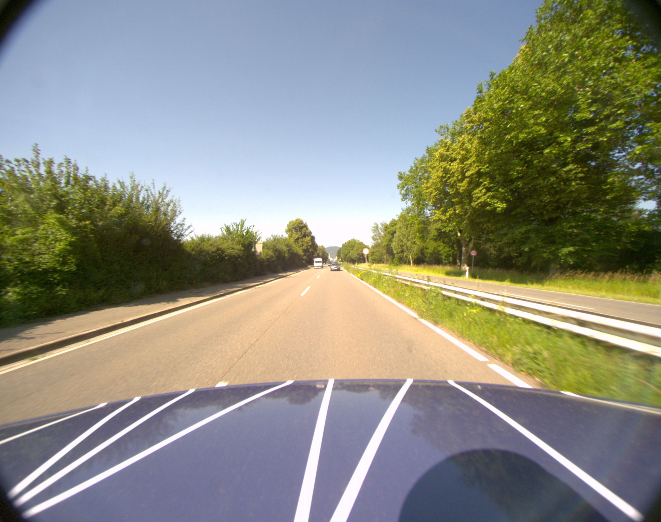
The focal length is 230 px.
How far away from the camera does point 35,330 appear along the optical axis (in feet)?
19.0

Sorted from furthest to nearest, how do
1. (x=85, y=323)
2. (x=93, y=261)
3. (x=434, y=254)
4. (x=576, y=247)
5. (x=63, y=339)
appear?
1. (x=434, y=254)
2. (x=576, y=247)
3. (x=93, y=261)
4. (x=85, y=323)
5. (x=63, y=339)

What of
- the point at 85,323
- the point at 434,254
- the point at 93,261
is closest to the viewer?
the point at 85,323

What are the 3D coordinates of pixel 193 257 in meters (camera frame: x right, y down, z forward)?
(-8.41, -0.35, 14.12)

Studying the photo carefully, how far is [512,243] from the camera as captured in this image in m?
16.5

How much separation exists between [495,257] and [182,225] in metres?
39.8

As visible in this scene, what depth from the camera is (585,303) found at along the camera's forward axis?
10222 millimetres

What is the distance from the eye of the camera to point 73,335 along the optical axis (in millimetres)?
5490

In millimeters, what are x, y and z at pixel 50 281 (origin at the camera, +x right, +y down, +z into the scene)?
(-8249, 525, 6809)

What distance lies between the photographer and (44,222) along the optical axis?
6717 mm

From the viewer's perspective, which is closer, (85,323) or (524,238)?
(85,323)

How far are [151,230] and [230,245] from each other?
26.1ft

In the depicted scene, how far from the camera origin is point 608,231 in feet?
46.5

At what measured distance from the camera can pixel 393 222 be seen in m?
54.6

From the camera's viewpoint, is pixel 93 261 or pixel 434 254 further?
pixel 434 254

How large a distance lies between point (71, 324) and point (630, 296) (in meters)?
21.9

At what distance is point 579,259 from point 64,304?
83.5 ft

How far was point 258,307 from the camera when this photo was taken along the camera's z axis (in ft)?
29.2

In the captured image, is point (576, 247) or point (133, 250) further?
point (576, 247)

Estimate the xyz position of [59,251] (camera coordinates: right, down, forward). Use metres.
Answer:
(-8.07, -0.36, 6.87)

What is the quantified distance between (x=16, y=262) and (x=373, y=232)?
73.6 meters

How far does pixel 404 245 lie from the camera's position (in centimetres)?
4791

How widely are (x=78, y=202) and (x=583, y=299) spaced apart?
21219mm
